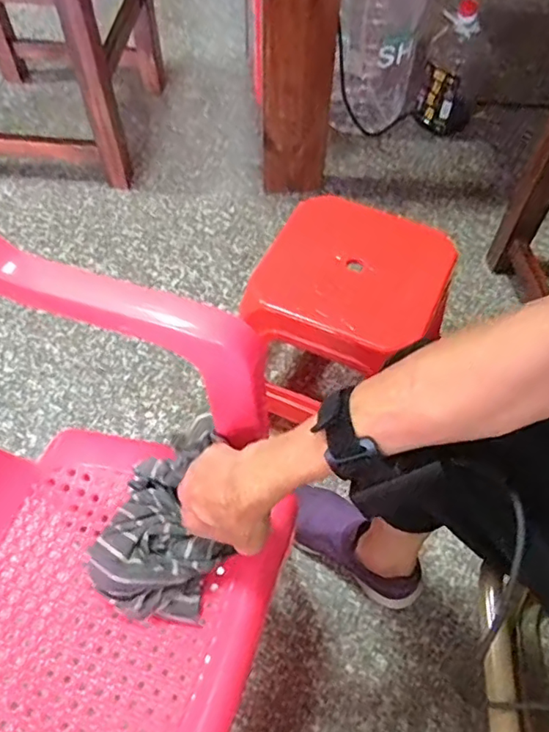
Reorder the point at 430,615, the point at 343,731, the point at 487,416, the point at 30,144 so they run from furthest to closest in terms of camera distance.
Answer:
the point at 30,144 → the point at 430,615 → the point at 343,731 → the point at 487,416

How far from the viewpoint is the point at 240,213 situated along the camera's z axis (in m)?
1.256

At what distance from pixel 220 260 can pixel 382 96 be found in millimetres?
637

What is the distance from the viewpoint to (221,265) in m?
1.163

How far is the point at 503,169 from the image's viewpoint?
140.1 centimetres

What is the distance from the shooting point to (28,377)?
1.000m

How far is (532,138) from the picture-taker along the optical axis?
60.53 inches

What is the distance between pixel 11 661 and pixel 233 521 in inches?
10.23

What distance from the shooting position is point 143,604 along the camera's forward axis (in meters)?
0.474

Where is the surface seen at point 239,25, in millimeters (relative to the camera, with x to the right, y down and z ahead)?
(-104, -987, 1767)

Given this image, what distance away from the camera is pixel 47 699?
1.498 ft

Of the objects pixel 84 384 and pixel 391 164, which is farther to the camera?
pixel 391 164

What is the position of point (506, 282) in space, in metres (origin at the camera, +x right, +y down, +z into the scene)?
(0.473, -0.164, 1.161)

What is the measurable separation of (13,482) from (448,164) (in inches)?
48.07

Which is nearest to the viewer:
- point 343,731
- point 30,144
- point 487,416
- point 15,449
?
point 487,416

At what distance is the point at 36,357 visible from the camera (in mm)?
1023

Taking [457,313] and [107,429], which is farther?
[457,313]

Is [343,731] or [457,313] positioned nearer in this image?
[343,731]

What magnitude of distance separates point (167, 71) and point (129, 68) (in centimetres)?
11.8

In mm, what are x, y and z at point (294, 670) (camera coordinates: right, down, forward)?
(27, 420, 729)

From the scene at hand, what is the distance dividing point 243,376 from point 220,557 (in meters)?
0.163

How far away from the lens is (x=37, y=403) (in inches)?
38.22

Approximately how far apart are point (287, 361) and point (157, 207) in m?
0.491
